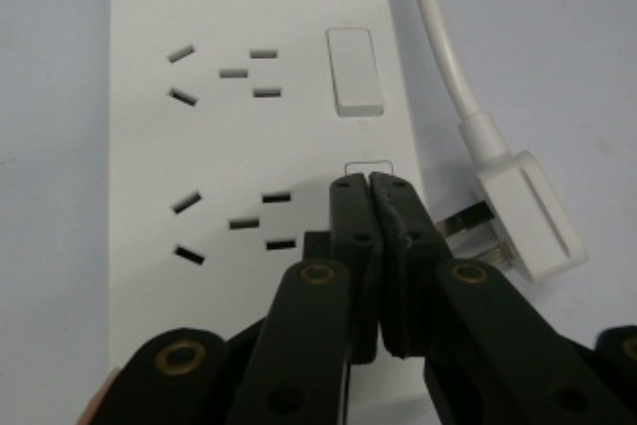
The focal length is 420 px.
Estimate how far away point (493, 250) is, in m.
0.132
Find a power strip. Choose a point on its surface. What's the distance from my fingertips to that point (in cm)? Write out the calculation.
Where the fingertips would meet: at (377, 231), depth ≈ 11.2 cm
Power strip: at (260, 100), depth ≈ 12.0 cm
Ahead = object depth - fingertip depth = 12.0 - 11.2 = 0.8 cm
Right of the fingertips ≈ -3.3 cm
Down from the fingertips ≈ -3.7 cm
Distance = √(ahead² + right² + down²) = √(0.8² + (-3.3)² + (-3.7)²) = 5.0 cm
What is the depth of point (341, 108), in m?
0.120
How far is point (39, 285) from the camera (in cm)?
12.1
